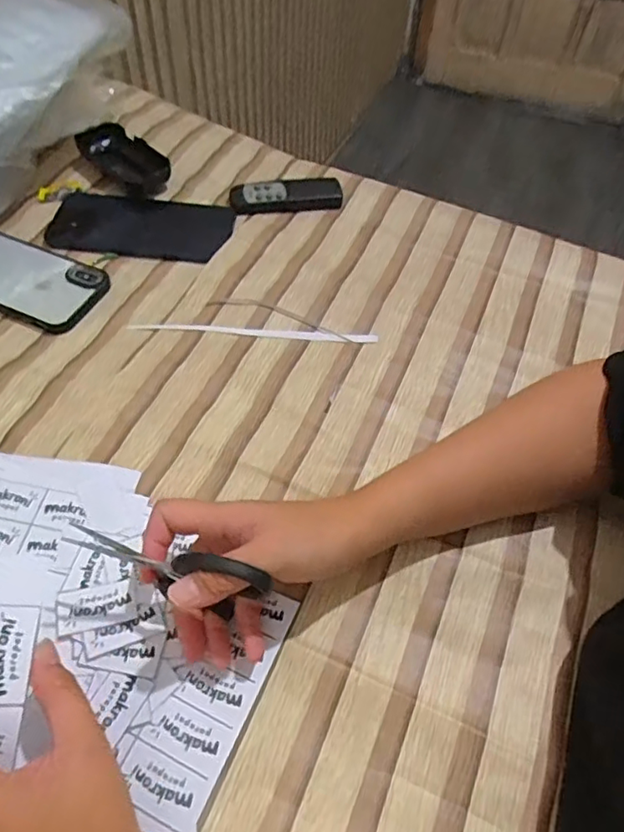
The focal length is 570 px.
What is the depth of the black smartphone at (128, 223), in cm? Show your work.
Edge pixels: (53, 216), (232, 235)
Physical size across the view ≈ 17.1 cm
Size in pixels = √((232 − 53)² + (235 − 216)²) = 180 px
Distance from the camera = focal length × physical size / size in pixels = 570 × 17.1 / 180 = 54.1 cm
